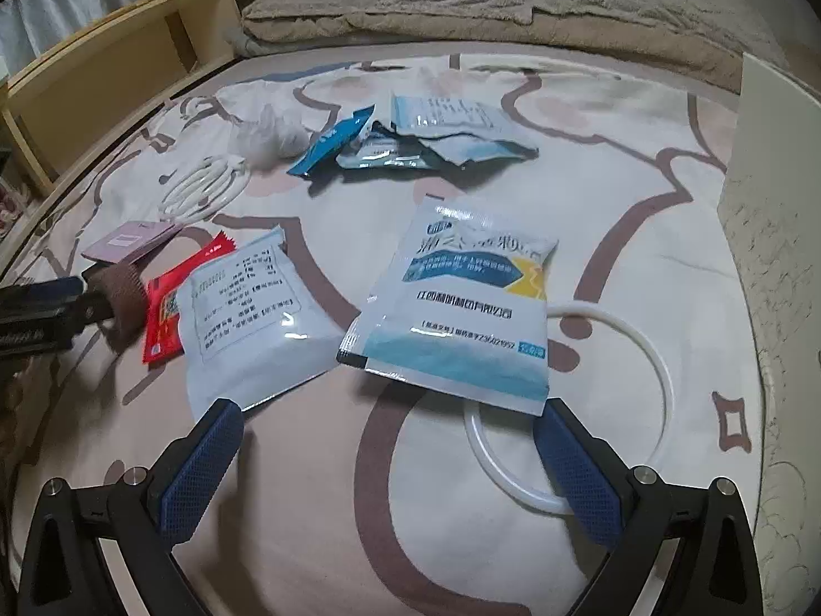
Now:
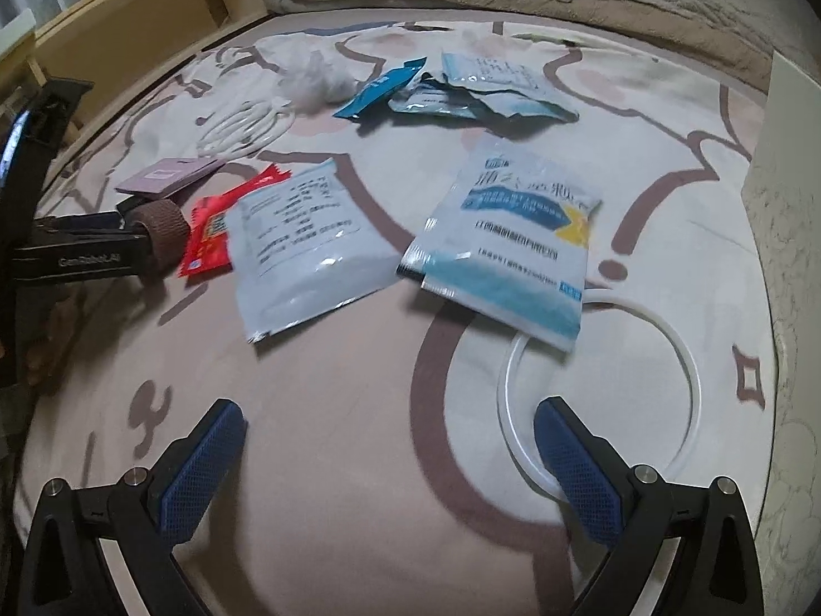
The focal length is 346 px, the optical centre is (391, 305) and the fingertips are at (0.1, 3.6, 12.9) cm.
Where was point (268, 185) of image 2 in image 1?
[217, 258]
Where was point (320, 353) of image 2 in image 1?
[267, 440]
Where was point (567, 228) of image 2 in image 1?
[519, 282]
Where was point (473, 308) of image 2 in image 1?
[423, 385]
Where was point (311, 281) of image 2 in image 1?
[253, 367]
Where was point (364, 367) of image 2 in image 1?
[310, 455]
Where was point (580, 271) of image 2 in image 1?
[540, 325]
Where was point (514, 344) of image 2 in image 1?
[470, 419]
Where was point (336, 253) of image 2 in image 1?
[277, 337]
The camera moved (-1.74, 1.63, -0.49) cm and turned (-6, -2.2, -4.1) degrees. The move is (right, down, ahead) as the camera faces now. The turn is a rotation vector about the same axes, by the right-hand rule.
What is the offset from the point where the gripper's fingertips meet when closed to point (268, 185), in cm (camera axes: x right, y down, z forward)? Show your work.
In image 1: (217, 258)
Lens distortion: too large to triangulate
Estimated depth ≈ 17.5 cm
Right of the camera ≈ -6.8 cm
Down from the camera ≈ -6.6 cm
From the fingertips = (right, down, depth) - fingertips = (-6.8, -6.6, 17.5) - (0.1, 3.6, 12.9) = (-6.9, -10.2, 4.6) cm
Is that point where the fingertips would close? no
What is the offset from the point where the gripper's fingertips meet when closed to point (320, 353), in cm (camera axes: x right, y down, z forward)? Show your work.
In image 1: (267, 440)
Lens distortion: too large to triangulate
Estimated depth ≈ 12.5 cm
Right of the camera = (x - centre x) × depth / focal length = (320 - 391) × 12.5 / 346 = -2.6 cm
Down from the camera = (y - centre y) × depth / focal length = (353 - 305) × 12.5 / 346 = 1.7 cm
From the fingertips = (right, down, depth) - fingertips = (-2.6, 1.7, 12.5) - (0.1, 3.6, 12.9) = (-2.7, -1.9, -0.4) cm
Is that point where the fingertips would close? no
